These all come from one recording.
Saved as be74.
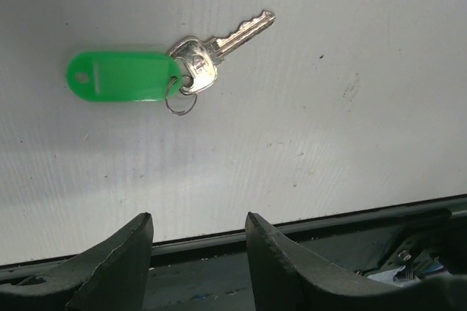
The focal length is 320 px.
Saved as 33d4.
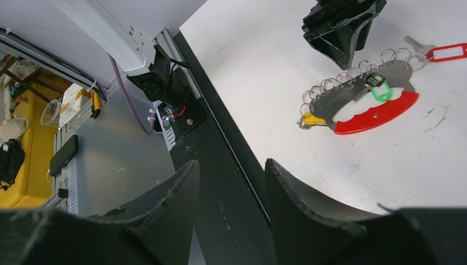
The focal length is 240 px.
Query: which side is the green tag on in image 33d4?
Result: right
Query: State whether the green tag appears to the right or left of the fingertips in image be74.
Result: left
